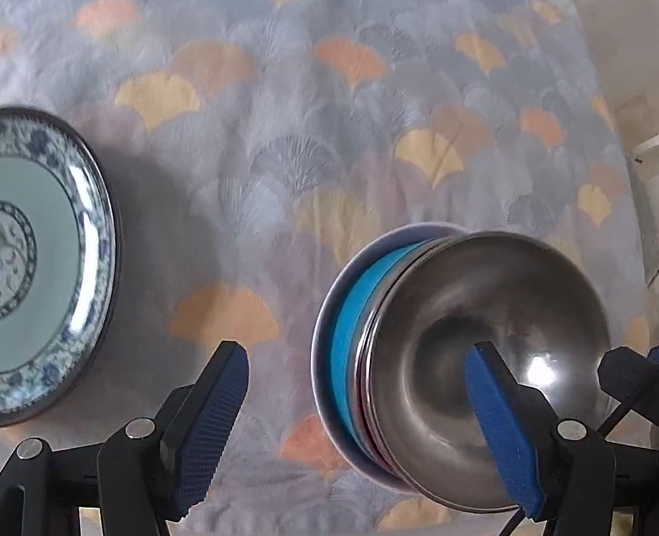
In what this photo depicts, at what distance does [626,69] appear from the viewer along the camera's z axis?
118.9 cm

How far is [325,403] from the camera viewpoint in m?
0.162

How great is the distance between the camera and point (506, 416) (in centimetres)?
8.3

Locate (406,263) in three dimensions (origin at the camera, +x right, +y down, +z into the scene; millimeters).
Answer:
(30, -2, 158)

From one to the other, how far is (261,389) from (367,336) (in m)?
0.095

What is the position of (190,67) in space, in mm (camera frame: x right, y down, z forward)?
(-95, -132, 238)

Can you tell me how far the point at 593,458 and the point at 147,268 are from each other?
21.5 cm

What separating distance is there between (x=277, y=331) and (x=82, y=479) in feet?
0.528

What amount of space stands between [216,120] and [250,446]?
7.70 inches

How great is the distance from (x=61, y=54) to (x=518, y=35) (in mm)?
431

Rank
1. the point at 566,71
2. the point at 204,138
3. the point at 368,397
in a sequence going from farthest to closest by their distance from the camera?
the point at 566,71, the point at 204,138, the point at 368,397

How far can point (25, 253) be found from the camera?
0.175 m

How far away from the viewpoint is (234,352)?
112 mm

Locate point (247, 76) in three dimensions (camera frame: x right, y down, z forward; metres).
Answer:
(-0.057, -0.128, 0.249)

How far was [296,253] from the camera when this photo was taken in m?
0.237

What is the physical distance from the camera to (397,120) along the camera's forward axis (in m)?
0.278

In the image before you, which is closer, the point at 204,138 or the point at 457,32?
the point at 204,138

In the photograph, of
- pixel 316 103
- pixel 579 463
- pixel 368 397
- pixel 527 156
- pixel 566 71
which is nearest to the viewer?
pixel 579 463

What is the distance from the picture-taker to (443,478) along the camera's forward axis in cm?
14.2

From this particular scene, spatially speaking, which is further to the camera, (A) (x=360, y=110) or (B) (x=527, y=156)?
(B) (x=527, y=156)

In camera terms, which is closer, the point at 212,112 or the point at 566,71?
the point at 212,112

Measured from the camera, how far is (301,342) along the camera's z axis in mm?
228

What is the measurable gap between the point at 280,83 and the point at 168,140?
0.282 ft
